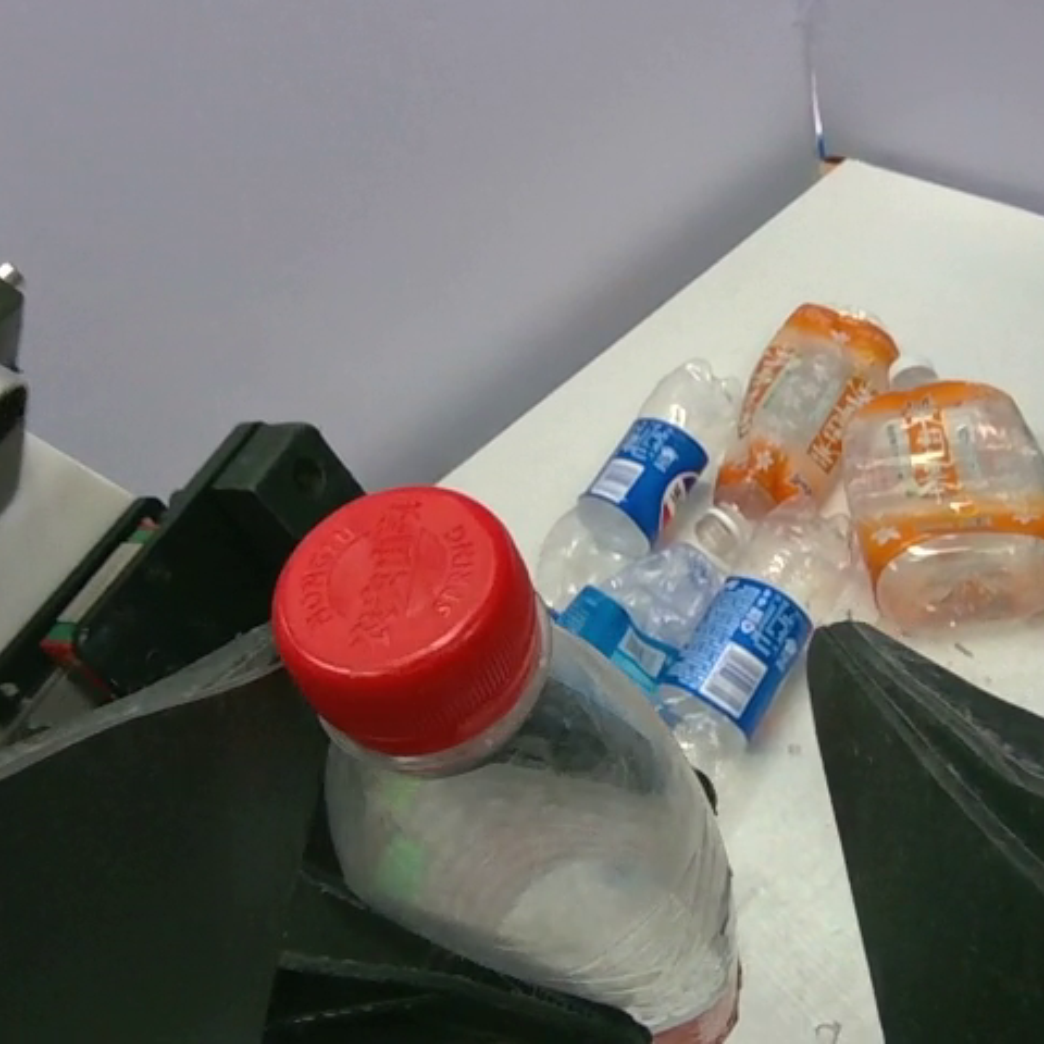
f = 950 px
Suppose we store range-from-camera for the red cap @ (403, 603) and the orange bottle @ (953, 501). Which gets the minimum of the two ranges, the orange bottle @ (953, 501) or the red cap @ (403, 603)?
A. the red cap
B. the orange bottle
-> A
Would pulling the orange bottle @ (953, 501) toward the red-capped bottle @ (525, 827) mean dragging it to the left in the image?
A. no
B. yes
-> B
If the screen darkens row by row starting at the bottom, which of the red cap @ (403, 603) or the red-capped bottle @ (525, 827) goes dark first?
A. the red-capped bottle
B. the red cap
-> A
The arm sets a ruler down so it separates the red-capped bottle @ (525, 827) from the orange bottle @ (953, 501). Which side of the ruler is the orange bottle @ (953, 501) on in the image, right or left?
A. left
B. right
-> B
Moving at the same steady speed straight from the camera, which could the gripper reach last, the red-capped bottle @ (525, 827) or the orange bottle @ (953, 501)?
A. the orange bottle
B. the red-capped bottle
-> A
